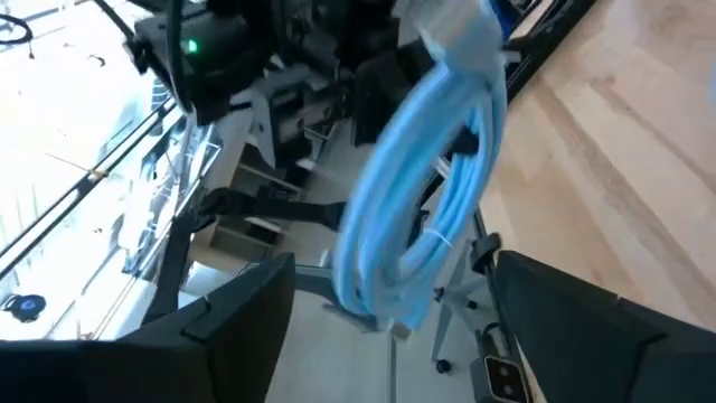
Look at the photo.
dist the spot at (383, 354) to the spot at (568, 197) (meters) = 2.33
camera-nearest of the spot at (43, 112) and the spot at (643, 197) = spot at (643, 197)
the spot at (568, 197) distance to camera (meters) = 0.41
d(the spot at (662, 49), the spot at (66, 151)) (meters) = 4.07
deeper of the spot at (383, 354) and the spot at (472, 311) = spot at (383, 354)
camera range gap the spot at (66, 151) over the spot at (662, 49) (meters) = 2.81
